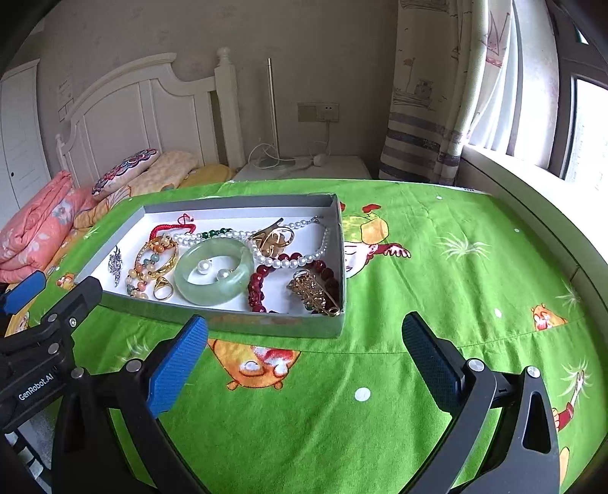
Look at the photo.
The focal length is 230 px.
* **the spot at pixel <407, 223> farther than the spot at pixel <466, 335> by:** 0.130 metres
* **the spot at pixel <466, 335> to the spot at pixel <407, 223> dist:** 0.166 metres
* **the spot at pixel <284, 255> observed depth:** 0.218 metres
